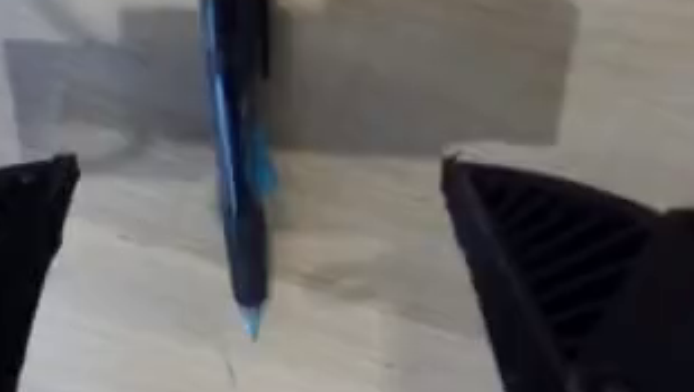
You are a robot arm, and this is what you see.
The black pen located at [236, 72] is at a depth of 20.2 cm.
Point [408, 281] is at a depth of 25.3 cm.
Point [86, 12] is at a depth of 20.1 cm.
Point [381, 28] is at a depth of 20.4 cm.
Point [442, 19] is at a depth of 20.3 cm.
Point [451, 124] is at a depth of 22.1 cm.
